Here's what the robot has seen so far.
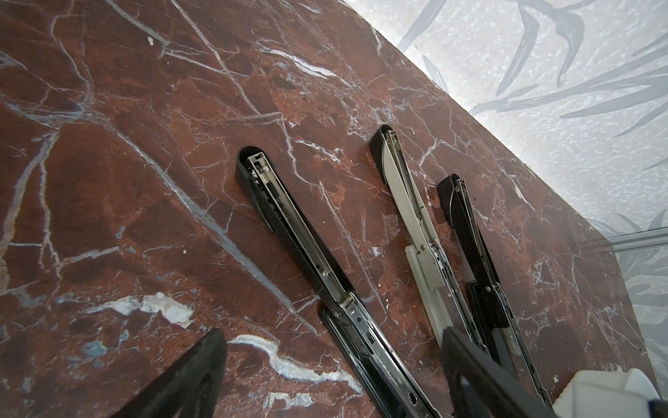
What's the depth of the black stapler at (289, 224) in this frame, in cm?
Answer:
18.8
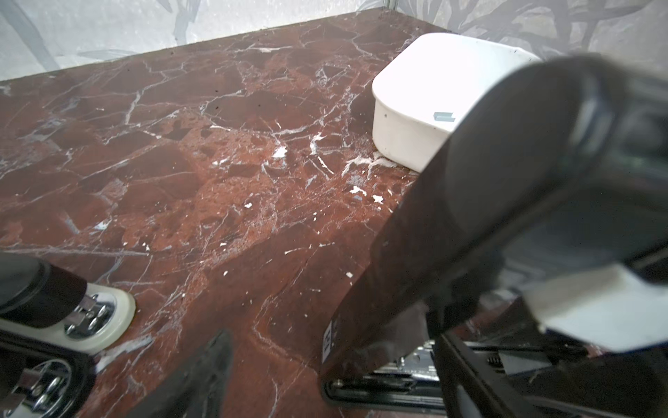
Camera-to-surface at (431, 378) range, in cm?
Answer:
13.6
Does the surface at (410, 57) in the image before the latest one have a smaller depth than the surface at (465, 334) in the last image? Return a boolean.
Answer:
false
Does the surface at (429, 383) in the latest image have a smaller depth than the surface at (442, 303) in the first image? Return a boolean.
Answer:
true
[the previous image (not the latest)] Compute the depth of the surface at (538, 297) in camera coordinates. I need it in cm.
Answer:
37.7
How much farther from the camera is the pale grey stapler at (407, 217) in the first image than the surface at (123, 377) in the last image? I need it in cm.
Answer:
12.4
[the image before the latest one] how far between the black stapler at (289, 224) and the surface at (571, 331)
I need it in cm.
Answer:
51.0
